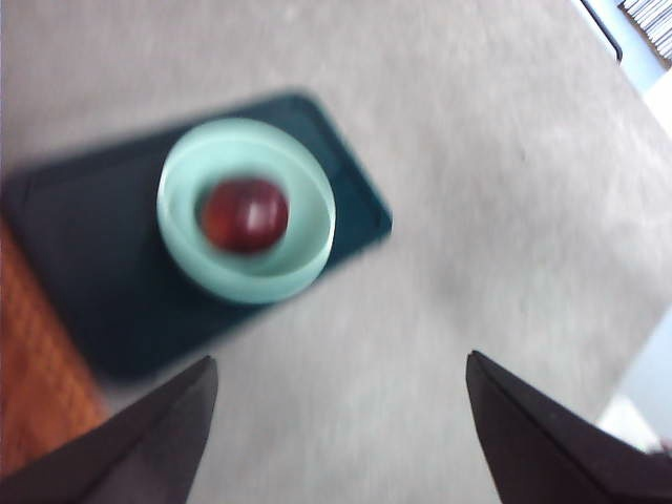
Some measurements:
Q: Quick one: depth of the plum at (x=245, y=214)? (Unit: inches) No need to be exact.
A: 13 inches
Q: Give me the range from the camera to the spot at (x=170, y=395). (Unit: inches) No need to be exact.
A: 4 inches
Q: Estimate the distance that separates the plum at (x=245, y=214) and the spot at (x=465, y=475). (Unit: inches) No need to be exact.
A: 11 inches
Q: So how far away from us is the spot at (x=250, y=20) in this picture? (Unit: inches) No need to be exact.
A: 18 inches
